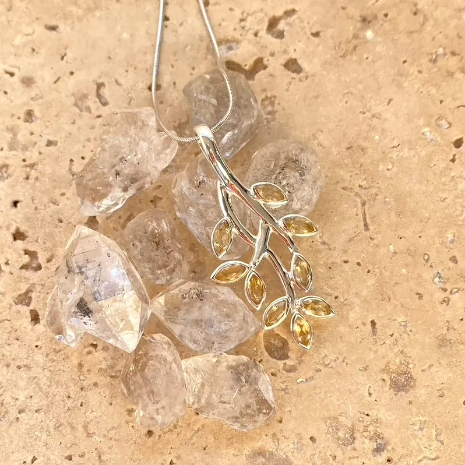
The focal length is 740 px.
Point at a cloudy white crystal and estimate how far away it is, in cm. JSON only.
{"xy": [98, 293], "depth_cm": 13.5}
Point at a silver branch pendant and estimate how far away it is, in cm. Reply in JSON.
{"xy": [263, 247], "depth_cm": 13.8}
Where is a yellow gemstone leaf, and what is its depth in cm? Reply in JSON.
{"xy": [255, 289], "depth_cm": 13.9}
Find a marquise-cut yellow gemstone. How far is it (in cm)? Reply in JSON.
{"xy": [222, 237], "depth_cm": 13.6}
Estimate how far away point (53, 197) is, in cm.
14.3
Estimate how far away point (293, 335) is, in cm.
13.9
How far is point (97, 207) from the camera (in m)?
0.139
